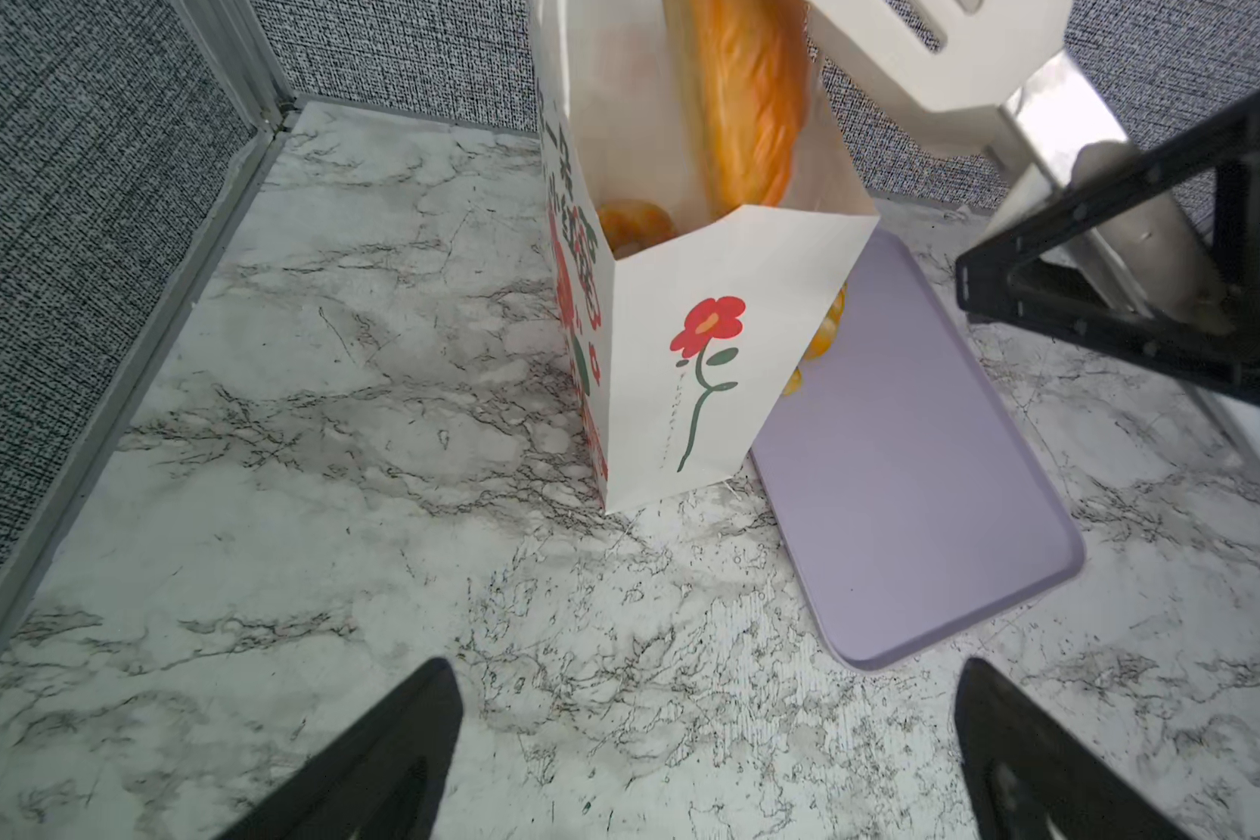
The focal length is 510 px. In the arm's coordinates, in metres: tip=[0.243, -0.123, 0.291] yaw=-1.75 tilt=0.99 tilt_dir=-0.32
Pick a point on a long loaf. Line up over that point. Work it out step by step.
Long loaf: at (748, 90)
Spot straight below the gripper: (609, 699)
Gap right in the image ≈ 0.017 m
Gap up in the image ≈ 0.167 m
Image right, in the arm's axes = (cos(yaw), sin(yaw)) = (cos(-1.75), sin(-1.75)) = (-0.178, -0.984)
Image up, in the arm's axes = (-sin(yaw), cos(yaw)) = (0.984, -0.178)
Move = gap right × image right + gap up × image up = 0.017 × (-0.178, -0.984) + 0.167 × (0.984, -0.178) = (0.161, -0.046) m
Goal = tip + move = (0.243, -0.123) + (0.161, -0.046) = (0.404, -0.169) m
Distance to move = √(0.161² + (-0.046)²) = 0.167 m
Lined up already (within 0.02 m)? 0.167 ≥ 0.02, so no
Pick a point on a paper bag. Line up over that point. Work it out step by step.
Paper bag: at (709, 371)
Spot straight below the gripper: (609, 699)
Gap right in the image ≈ 0.031 m
Gap up in the image ≈ 0.141 m
Image right, in the arm's axes = (cos(yaw), sin(yaw)) = (cos(-1.75), sin(-1.75)) = (-0.178, -0.984)
Image up, in the arm's axes = (-sin(yaw), cos(yaw)) = (0.984, -0.178)
Move = gap right × image right + gap up × image up = 0.031 × (-0.178, -0.984) + 0.141 × (0.984, -0.178) = (0.133, -0.056) m
Goal = tip + move = (0.243, -0.123) + (0.133, -0.056) = (0.376, -0.179) m
Distance to move = √(0.133² + (-0.056)²) = 0.144 m
Lined up already (within 0.02 m)? 0.144 ≥ 0.02, so no
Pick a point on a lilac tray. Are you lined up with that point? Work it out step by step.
Lilac tray: at (920, 481)
Spot straight below the gripper: (609, 699)
Gap right in the image ≈ 0.263 m
Gap up in the image ≈ 0.158 m
Image right, in the arm's axes = (cos(yaw), sin(yaw)) = (cos(-1.75), sin(-1.75)) = (-0.178, -0.984)
Image up, in the arm's axes = (-sin(yaw), cos(yaw)) = (0.984, -0.178)
Move = gap right × image right + gap up × image up = 0.263 × (-0.178, -0.984) + 0.158 × (0.984, -0.178) = (0.109, -0.287) m
Goal = tip + move = (0.243, -0.123) + (0.109, -0.287) = (0.352, -0.410) m
Distance to move = √(0.109² + (-0.287)²) = 0.307 m
Lined up (within 0.02 m)? 0.307 ≥ 0.02, so no
